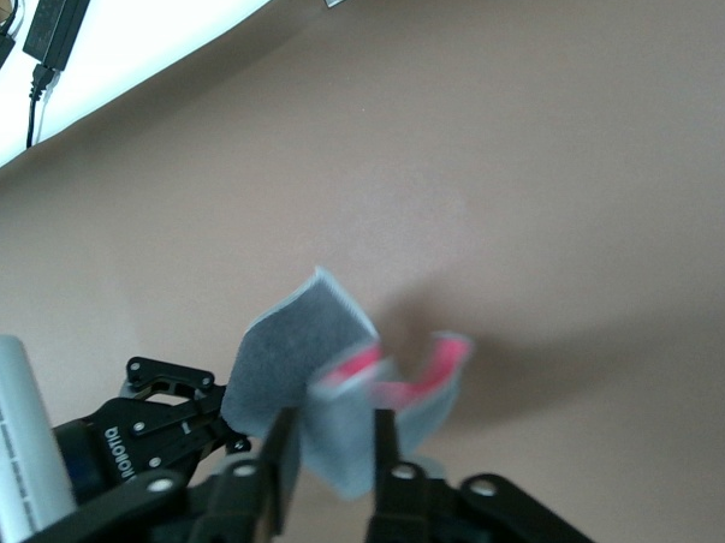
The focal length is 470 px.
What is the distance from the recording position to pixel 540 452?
45.3cm

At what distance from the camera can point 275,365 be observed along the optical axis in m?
0.227

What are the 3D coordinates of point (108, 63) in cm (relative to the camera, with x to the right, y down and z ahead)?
(-33.9, -27.9, 61.8)

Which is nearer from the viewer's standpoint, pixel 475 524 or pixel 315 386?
pixel 475 524

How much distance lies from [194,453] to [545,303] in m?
0.334

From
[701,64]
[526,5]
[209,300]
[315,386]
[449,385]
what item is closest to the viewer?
[315,386]

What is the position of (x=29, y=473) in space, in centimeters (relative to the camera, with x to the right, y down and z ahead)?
(-15.2, 9.2, 21.3)

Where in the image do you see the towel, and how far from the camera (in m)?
[301, 363], 0.225 m

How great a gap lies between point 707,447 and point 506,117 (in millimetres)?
354

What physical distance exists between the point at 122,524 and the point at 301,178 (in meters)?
0.461

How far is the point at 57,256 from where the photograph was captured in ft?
2.149

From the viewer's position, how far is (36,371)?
0.672 metres

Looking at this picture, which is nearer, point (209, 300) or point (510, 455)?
point (510, 455)

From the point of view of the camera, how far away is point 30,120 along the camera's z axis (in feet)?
2.179

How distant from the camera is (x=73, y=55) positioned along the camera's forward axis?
63.8 centimetres

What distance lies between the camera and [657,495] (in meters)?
0.422

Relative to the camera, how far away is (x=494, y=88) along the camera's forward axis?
0.460 metres

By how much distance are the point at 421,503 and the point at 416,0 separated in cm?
50.9
